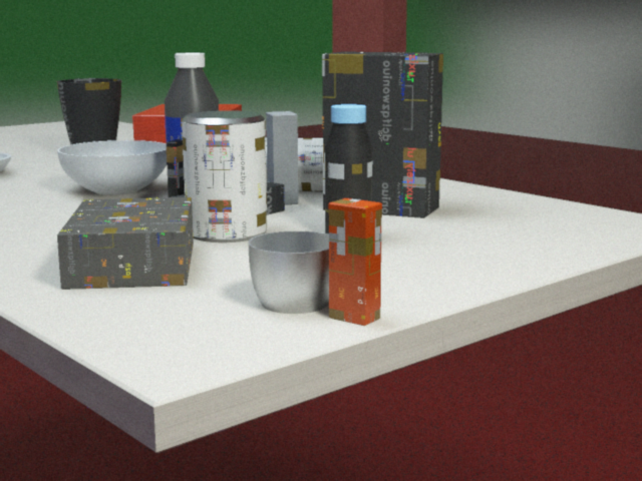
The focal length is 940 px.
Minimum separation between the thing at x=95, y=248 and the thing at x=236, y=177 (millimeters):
10
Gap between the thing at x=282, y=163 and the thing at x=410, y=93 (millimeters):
36
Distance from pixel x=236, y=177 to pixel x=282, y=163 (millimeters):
167
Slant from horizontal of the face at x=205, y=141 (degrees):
90
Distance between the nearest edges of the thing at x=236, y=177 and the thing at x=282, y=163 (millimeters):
94
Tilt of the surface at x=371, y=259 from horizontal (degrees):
90
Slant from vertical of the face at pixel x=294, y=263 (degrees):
1
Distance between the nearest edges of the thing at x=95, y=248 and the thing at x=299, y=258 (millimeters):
61
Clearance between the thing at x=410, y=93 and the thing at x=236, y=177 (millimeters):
98
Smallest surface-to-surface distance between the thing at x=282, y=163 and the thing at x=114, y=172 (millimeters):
123
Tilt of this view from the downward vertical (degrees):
76
